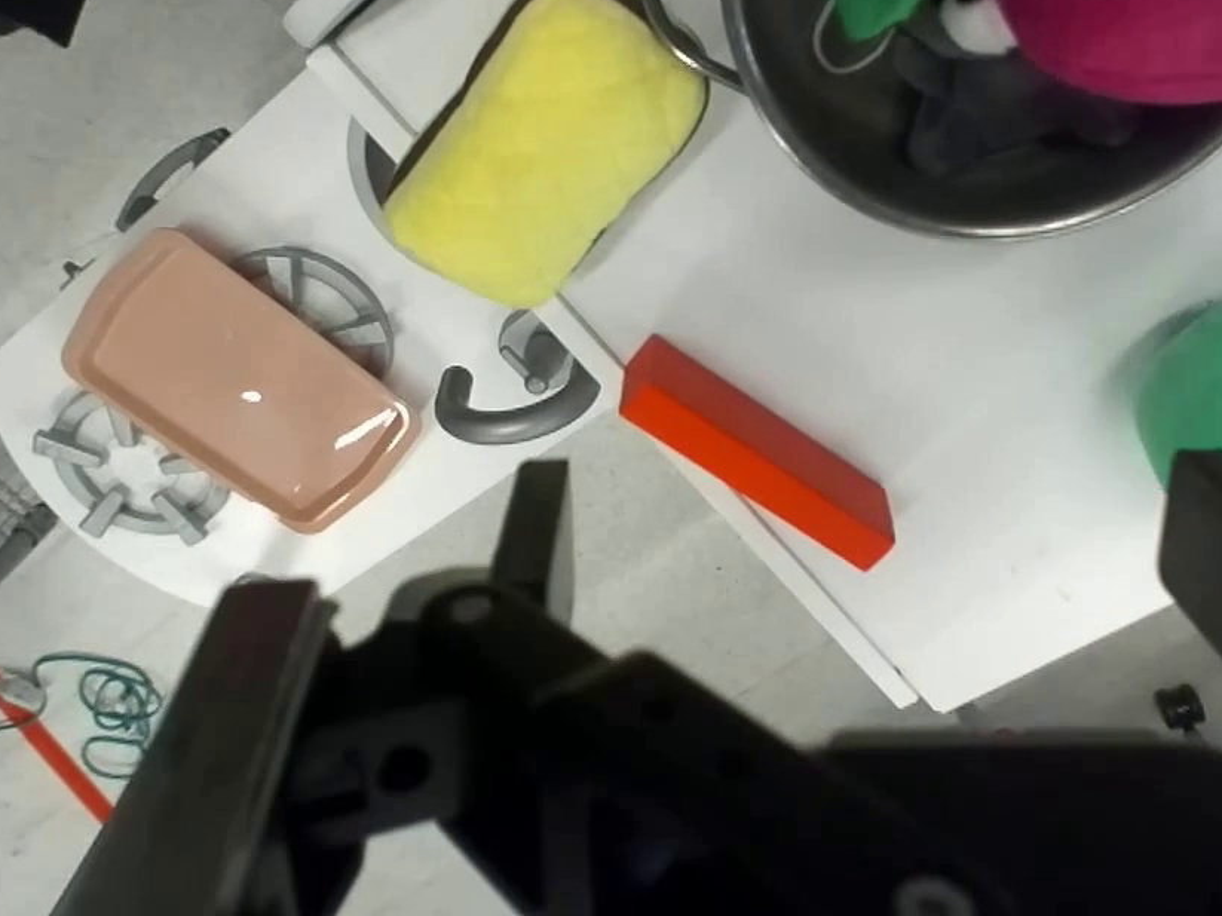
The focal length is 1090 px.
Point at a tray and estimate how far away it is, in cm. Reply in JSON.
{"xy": [241, 374], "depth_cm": 75.1}
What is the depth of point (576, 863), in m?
0.098
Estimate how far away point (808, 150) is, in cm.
24.1
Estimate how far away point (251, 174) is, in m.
0.704
